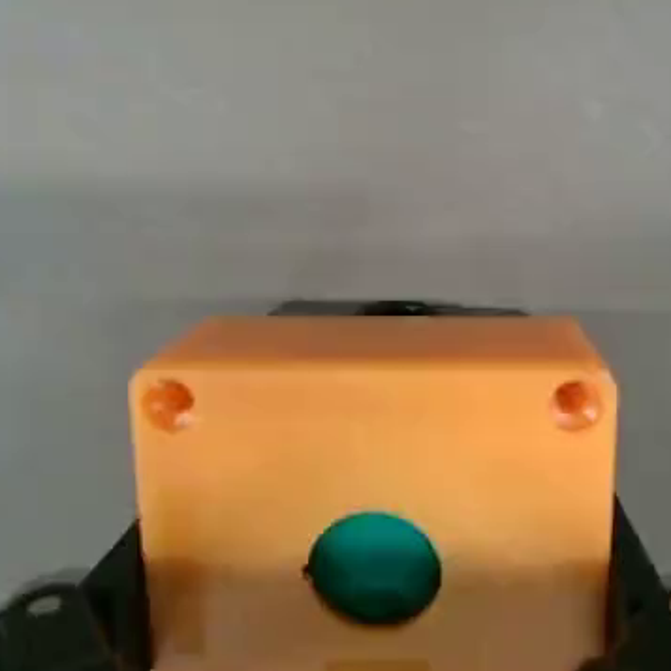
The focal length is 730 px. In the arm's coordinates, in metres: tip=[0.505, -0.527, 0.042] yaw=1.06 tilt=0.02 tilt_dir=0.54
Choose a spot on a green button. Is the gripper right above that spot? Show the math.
Green button: at (373, 568)
Where the gripper would land: (393, 510)
Offset right in the image ≈ -0.001 m
Offset up in the image ≈ 0.008 m (measured parallel to the ground, though from here the point appears below the landing spot)
Image right, in the arm's axes = (cos(yaw), sin(yaw)) = (cos(1.06), sin(1.06)) = (0.489, 0.872)
Image up, in the arm's axes = (-sin(yaw), cos(yaw)) = (-0.872, 0.489)
Move = offset right × image right + offset up × image up = -0.001 × (0.489, 0.872) + 0.008 × (-0.872, 0.489) = (-0.007, 0.003) m
Goal = tip + move = (0.505, -0.527) + (-0.007, 0.003) = (0.498, -0.524) m
Distance to move = √((-0.007)² + 0.003²) = 0.008 m
Lined up (within 0.02 m)? 0.008 < 0.02, so yes
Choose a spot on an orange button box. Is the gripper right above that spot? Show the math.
Orange button box: at (373, 497)
Where the gripper would land: (393, 510)
Offset right in the image ≈ -0.001 m
Offset up in the image ≈ 0.020 m
Image right, in the arm's axes = (cos(yaw), sin(yaw)) = (cos(1.06), sin(1.06)) = (0.489, 0.872)
Image up, in the arm's axes = (-sin(yaw), cos(yaw)) = (-0.872, 0.489)
Move = offset right × image right + offset up × image up = -0.001 × (0.489, 0.872) + 0.020 × (-0.872, 0.489) = (-0.018, 0.009) m
Goal = tip + move = (0.505, -0.527) + (-0.018, 0.009) = (0.487, -0.518) m
Distance to move = √((-0.018)² + 0.009²) = 0.02012 m
Lined up (within 0.02 m)? 0.02012 ≥ 0.02, so no
